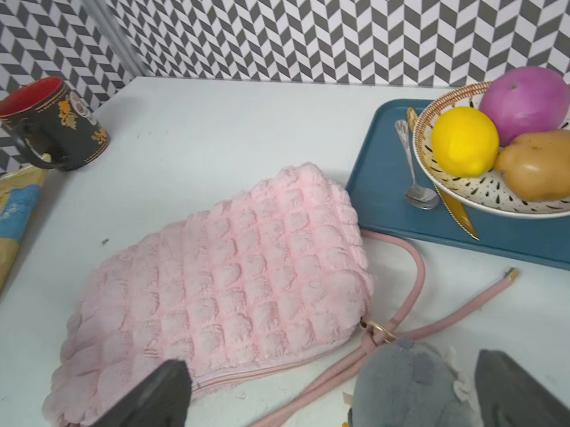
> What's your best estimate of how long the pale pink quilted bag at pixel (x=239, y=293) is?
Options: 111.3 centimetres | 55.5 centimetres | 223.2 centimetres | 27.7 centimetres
27.7 centimetres
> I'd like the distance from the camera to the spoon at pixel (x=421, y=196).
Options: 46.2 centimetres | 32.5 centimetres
32.5 centimetres
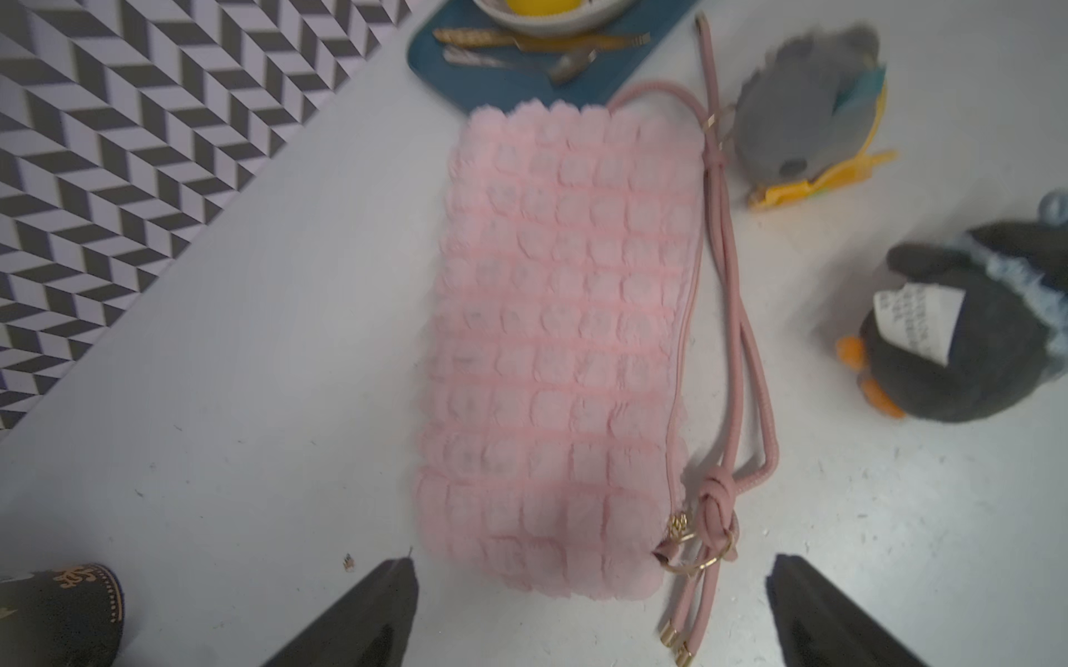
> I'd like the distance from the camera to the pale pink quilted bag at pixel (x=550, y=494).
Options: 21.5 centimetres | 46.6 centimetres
21.5 centimetres
